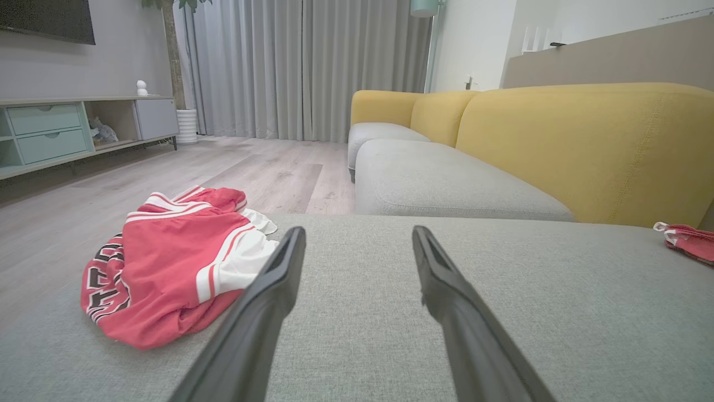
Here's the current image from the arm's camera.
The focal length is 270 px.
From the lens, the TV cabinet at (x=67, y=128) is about 1.52 meters away.
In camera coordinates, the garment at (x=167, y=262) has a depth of 0.26 meters.
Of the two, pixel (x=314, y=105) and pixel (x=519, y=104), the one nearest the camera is pixel (x=519, y=104).
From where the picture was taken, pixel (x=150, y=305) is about 0.22 meters away.
